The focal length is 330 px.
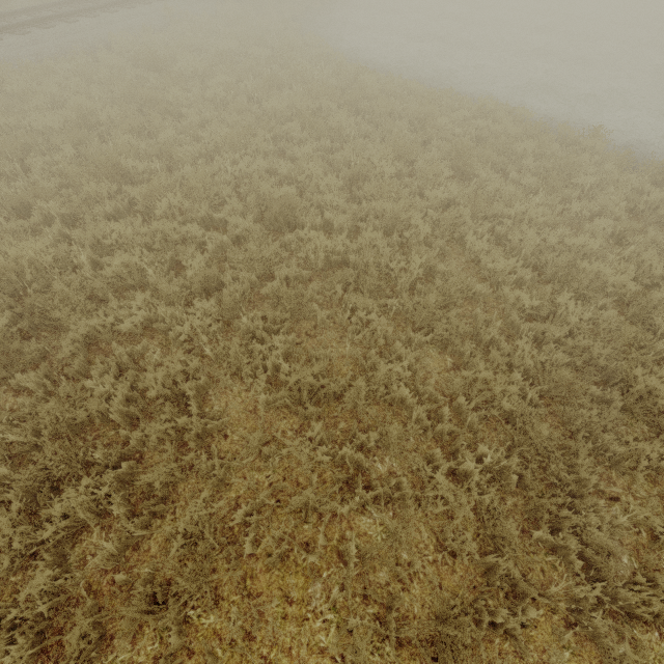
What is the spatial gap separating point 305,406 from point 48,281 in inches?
175

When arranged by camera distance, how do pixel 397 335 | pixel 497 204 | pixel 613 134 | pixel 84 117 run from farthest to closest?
pixel 613 134 > pixel 84 117 > pixel 497 204 > pixel 397 335

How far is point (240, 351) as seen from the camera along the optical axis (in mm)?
4164

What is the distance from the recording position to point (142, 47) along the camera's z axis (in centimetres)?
1081

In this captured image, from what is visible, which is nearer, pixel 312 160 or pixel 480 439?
pixel 480 439

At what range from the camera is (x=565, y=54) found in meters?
15.3

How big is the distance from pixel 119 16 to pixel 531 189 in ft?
55.4

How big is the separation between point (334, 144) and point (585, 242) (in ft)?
19.0

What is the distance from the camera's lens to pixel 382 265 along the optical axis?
5.07 m

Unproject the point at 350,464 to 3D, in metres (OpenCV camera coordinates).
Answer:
(0.21, 1.50, 3.76)

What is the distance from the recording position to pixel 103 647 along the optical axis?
9.21 ft

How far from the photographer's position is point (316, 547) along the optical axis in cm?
330

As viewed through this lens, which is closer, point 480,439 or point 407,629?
point 407,629

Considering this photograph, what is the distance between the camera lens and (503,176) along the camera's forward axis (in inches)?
312

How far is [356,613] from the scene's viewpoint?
3.00m

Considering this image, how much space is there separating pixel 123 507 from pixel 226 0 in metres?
21.5

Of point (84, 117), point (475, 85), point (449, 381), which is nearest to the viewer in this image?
point (449, 381)

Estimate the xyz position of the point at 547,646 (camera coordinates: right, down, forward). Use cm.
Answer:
(186, 272, 287)

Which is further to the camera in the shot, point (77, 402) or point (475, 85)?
point (475, 85)

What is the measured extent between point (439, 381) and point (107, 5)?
19387mm

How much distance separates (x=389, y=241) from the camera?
5.87m

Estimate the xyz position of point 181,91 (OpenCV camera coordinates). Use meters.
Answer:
(-4.18, -6.65, 9.19)

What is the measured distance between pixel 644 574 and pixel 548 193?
260 inches
